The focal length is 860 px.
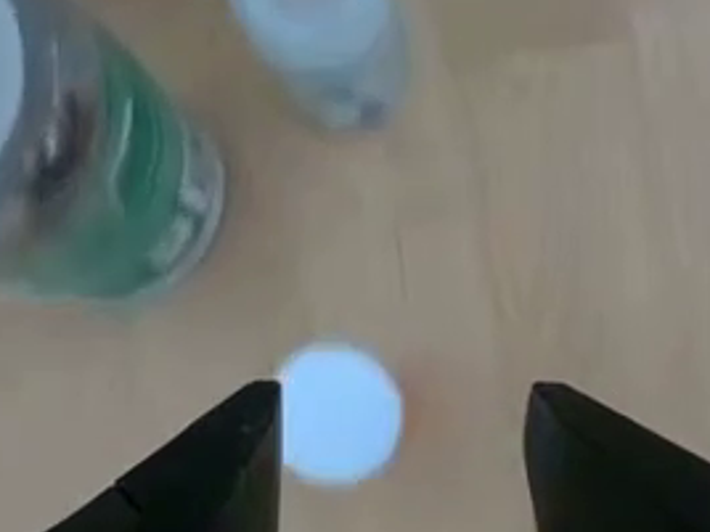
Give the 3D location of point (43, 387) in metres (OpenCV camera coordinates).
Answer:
(-0.086, 0.034, 0.233)

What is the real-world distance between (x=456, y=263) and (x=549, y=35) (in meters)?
0.07

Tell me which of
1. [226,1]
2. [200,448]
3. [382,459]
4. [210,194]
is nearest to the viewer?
[200,448]

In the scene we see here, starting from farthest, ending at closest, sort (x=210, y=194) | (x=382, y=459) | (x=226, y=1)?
(x=226, y=1) → (x=210, y=194) → (x=382, y=459)

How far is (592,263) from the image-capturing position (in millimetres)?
220

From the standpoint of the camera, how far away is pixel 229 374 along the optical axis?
22.7 cm

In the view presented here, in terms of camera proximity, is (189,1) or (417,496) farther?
(189,1)

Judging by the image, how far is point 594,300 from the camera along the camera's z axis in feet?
0.72

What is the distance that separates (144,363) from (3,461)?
0.159ft

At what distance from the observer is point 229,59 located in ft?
0.78

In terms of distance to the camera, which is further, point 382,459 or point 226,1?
point 226,1

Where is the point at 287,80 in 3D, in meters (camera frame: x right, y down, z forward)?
(-0.016, -0.042, 0.197)

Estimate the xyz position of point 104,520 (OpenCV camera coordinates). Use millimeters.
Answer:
(-21, 21, 70)

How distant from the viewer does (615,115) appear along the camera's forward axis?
0.733 ft

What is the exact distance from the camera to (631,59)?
0.23 metres

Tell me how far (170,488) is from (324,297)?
0.498 ft

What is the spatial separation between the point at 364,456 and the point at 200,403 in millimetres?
80

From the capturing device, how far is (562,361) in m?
0.22

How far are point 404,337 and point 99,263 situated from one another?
0.08 m

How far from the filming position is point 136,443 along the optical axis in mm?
228

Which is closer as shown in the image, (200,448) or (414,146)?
(200,448)

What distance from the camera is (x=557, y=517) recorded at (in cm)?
9.1

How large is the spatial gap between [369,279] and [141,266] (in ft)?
0.20
